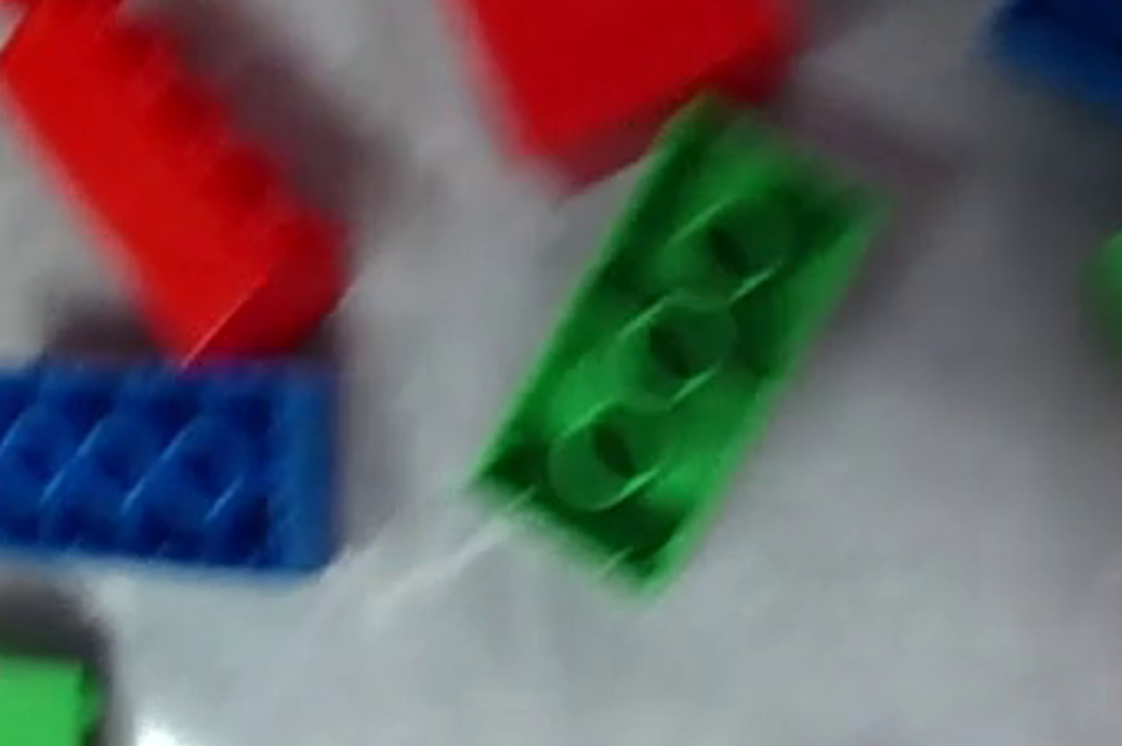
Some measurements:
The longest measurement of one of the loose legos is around 64 mm.
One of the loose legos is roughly 32 mm across.
